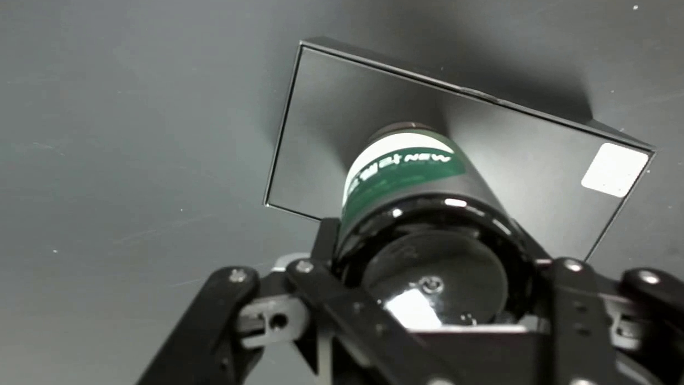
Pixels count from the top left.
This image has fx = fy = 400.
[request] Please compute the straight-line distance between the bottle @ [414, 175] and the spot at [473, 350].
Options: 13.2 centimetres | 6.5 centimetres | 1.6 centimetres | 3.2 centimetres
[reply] 6.5 centimetres
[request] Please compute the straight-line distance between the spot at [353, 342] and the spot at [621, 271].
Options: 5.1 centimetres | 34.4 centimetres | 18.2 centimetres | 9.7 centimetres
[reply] 34.4 centimetres
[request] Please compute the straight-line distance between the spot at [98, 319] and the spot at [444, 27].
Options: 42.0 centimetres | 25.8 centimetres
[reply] 42.0 centimetres
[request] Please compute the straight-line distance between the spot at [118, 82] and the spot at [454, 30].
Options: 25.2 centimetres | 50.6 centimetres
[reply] 25.2 centimetres
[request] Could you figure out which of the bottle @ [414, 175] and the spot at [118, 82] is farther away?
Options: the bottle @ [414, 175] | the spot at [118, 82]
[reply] the spot at [118, 82]
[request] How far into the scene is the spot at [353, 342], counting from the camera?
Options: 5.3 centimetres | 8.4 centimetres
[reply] 8.4 centimetres
